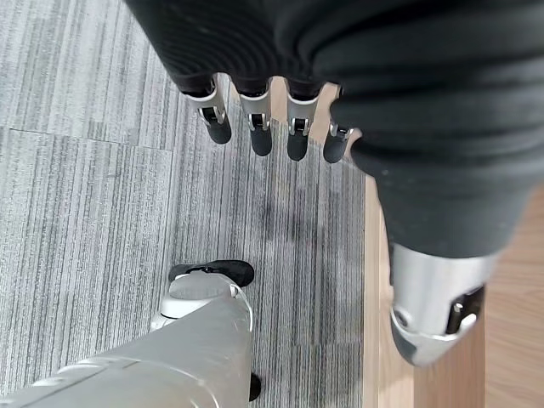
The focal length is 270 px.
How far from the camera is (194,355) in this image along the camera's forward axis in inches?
6.67

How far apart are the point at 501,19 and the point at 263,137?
160 mm

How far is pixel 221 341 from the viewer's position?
0.214 m

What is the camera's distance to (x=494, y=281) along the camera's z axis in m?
0.713

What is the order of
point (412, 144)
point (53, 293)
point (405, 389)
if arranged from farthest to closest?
point (405, 389)
point (53, 293)
point (412, 144)

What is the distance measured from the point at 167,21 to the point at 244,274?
0.579m

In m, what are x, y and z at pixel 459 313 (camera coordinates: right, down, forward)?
(0.050, 0.026, 0.074)

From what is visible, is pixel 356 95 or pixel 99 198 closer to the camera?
pixel 356 95

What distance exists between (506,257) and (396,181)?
850 millimetres

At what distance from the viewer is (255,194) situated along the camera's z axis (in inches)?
26.03

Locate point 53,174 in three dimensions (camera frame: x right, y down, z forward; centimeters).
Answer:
(-46.1, -9.2, 55.1)

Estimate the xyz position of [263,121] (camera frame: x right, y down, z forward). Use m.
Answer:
(-0.009, -0.064, 0.173)

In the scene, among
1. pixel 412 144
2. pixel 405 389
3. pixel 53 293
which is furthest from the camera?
pixel 405 389

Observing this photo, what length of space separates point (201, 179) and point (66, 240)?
0.978 ft

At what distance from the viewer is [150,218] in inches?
23.30

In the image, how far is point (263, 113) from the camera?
0.163 m

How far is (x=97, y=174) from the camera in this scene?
573mm

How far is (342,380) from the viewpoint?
26.92 inches

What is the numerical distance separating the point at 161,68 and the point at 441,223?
0.739m

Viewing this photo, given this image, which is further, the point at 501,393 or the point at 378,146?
the point at 501,393

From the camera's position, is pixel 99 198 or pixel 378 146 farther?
pixel 99 198

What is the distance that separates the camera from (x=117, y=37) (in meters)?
0.609

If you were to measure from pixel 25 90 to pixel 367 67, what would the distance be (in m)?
0.773
